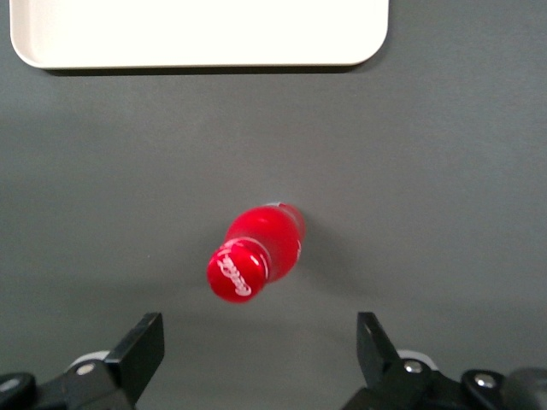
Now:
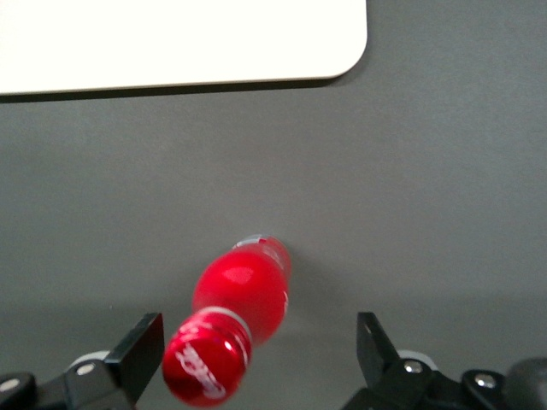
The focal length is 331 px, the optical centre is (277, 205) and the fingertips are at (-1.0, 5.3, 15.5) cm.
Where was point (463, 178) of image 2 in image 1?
[467, 162]
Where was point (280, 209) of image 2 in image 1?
[299, 181]
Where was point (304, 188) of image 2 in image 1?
[322, 163]
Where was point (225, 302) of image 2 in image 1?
[254, 236]
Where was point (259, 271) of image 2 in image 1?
[279, 221]
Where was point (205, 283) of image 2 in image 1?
[237, 225]
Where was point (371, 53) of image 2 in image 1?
[390, 43]
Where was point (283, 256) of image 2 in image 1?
[299, 219]
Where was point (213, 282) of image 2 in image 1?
[244, 222]
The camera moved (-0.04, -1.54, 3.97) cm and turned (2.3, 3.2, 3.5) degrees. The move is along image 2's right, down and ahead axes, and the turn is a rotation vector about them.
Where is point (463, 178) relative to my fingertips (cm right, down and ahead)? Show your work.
In image 1: (467, 162)
Lens distortion: small
Corrected for the turn = (467, 162) rotated by (-2.3, -3.2, -3.5) degrees = (440, 166)
Parallax in x = 440 - 463 = -23 px
Pixels from centre = 440 - 277 = 163 px
Depth = (focal length × move right - pixels from centre × move ahead) / parallax = (331 × (-0.04) - 163 × 3.97) / (-23) = (-13.24 - 647.11) / (-23) = -660.35 / (-23) = 28.7 cm
Right of the camera ≈ 16.3 cm
Down from the camera ≈ -2.3 cm
Offset = (right, down, depth) - fingertips = (16.3, -2.3, 28.7) - (-1.0, 5.3, 15.5) = (17.3, -7.6, 13.2) cm
Between the fingers? no
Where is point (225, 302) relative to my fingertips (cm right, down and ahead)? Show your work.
In image 1: (254, 236)
Lens distortion: small
Corrected for the turn = (254, 236) rotated by (-2.3, -3.2, -3.5) degrees = (238, 252)
Parallax in y = 252 - 302 = -50 px
Pixels from centre = 252 - 205 = 47 px
Depth = (focal length × move down - pixels from centre × move ahead) / parallax = (331 × (-1.54) - 47 × 3.97) / (-50) = (-509.74 - 186.59) / (-50) = -696.33 / (-50) = 13.9 cm
Right of the camera = (x - centre x) × depth / focal length = (225 - 277) × 13.9 / 331 = -2.2 cm
Down from the camera = (y - centre y) × depth / focal length = (302 - 205) × 13.9 / 331 = 4.1 cm
Offset = (right, down, depth) - fingertips = (-2.2, 4.1, 13.9) - (-1.0, 5.3, 15.5) = (-1.2, -1.2, -1.6) cm
Between the fingers? maybe
